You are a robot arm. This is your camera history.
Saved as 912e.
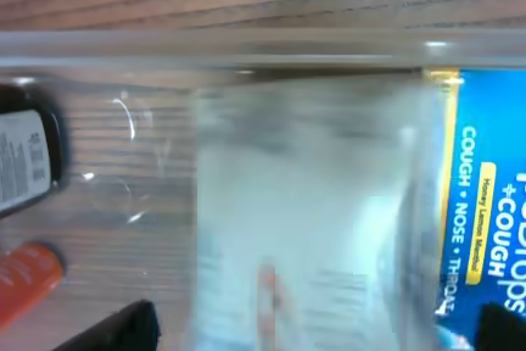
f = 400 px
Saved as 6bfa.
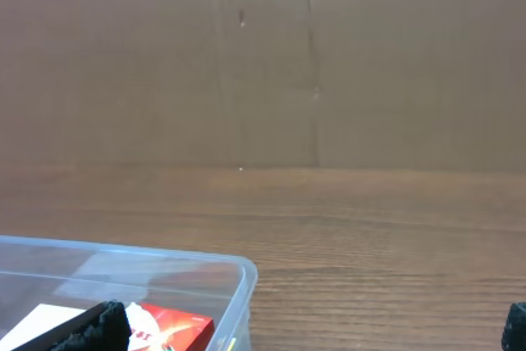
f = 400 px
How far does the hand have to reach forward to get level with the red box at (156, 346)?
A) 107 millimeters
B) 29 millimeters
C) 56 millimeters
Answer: A
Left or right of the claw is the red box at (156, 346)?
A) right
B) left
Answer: B
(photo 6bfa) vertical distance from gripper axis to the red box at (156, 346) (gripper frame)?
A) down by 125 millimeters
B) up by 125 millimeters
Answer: A
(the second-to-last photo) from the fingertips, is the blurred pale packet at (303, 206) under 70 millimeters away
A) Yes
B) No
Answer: A
